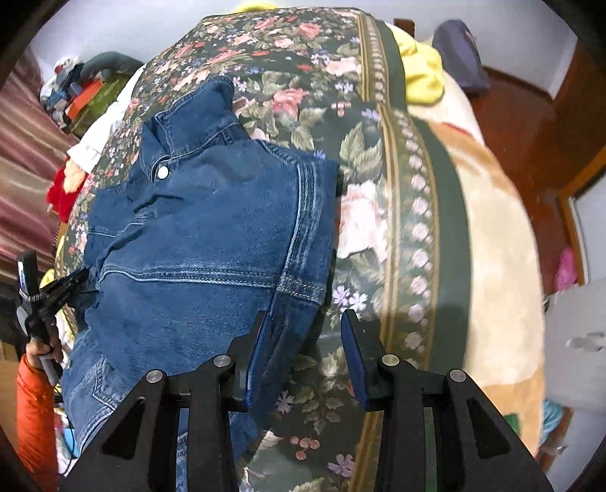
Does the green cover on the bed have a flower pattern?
Yes, it does.
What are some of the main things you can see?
Denim garment, floral bedspread, curtain, piles of cloth, black grippers
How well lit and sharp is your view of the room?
The scene is fairly bright and mostly clear, with darkened corners.
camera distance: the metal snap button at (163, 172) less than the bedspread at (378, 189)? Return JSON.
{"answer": false}
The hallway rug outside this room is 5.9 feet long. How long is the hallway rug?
The hallway rug is 5.9 feet long.
